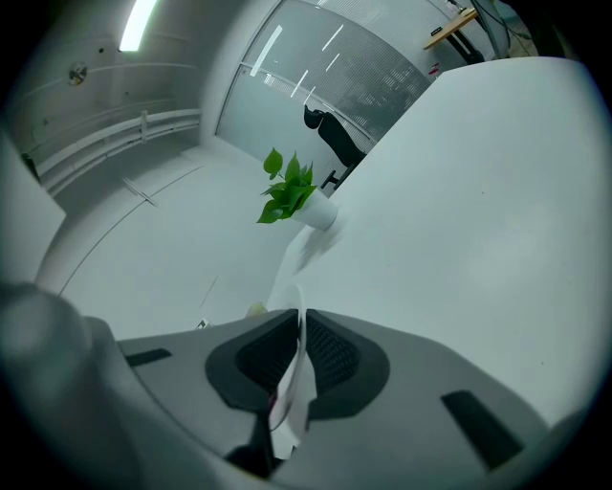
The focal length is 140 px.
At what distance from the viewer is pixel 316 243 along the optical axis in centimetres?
39.7

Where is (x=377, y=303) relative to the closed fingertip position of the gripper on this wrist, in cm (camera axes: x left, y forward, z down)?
(-8.5, 3.2, 1.4)

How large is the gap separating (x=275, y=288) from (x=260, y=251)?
0.958 m

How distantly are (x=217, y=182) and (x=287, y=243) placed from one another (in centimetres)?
122.5

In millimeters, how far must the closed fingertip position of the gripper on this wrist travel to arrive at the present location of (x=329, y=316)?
27

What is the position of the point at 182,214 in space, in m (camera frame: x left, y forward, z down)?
(1.215, 1.169, -0.259)

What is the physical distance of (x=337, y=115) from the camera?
56.42 inches

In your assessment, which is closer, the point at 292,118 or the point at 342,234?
the point at 342,234

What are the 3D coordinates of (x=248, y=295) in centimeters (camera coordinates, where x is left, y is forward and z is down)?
(47.3, 112.1, 45.4)

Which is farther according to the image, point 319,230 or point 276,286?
point 276,286

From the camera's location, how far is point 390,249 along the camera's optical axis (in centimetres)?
16.1

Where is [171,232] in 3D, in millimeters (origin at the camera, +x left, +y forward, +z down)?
(1205, 1034, -80)

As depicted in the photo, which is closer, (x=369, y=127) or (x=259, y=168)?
(x=369, y=127)

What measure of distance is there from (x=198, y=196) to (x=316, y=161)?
1.567m

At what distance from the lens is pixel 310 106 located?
140.3 cm

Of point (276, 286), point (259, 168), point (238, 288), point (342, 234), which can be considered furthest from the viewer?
point (259, 168)

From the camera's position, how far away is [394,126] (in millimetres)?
307

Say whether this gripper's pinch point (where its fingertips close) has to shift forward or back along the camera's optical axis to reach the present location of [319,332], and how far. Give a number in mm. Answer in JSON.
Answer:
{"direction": "back", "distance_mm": 19}

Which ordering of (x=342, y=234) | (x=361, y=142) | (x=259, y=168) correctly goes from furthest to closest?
(x=259, y=168)
(x=361, y=142)
(x=342, y=234)

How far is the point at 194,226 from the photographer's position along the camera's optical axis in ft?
3.903

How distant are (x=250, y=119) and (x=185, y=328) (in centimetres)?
243.1

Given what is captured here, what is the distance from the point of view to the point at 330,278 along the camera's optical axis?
0.250 m

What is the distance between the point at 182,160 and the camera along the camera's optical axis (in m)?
1.519

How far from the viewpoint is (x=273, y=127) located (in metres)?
1.621

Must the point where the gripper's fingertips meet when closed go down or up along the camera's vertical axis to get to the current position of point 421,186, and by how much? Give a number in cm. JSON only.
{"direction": "up", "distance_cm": 12.6}

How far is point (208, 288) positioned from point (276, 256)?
0.717 m

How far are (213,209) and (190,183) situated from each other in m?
0.525
